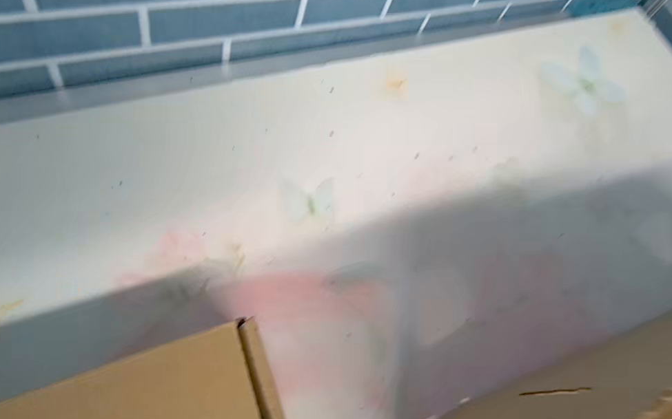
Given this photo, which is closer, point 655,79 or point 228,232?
point 228,232

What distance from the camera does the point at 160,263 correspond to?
1.046 ft

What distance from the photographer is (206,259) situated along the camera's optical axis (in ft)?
1.071

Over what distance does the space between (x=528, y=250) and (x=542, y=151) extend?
0.109 meters

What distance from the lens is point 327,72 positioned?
417 millimetres

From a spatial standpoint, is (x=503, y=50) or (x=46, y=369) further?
(x=503, y=50)

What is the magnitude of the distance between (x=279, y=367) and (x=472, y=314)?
14.9 cm

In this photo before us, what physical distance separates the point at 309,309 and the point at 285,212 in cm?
7.0

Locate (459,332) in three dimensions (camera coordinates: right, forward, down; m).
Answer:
(0.094, 0.345, 0.086)

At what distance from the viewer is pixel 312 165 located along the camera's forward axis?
37.4 centimetres

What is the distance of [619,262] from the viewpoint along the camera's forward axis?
0.410 metres

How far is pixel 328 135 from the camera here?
390mm

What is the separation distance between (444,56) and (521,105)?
0.095 m

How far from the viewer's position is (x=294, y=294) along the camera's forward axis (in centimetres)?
33.0

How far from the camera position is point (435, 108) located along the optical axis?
0.432 m

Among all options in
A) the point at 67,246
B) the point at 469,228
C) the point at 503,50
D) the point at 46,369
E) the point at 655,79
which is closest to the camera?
the point at 46,369

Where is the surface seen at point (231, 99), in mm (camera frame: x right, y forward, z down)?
(-81, 381, -83)

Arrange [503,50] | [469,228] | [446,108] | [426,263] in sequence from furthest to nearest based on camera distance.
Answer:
[503,50] → [446,108] → [469,228] → [426,263]

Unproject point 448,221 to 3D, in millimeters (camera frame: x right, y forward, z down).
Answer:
(96, 384, 10)

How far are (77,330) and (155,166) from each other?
4.25 inches

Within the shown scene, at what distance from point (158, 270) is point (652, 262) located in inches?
16.98

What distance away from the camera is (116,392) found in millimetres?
238
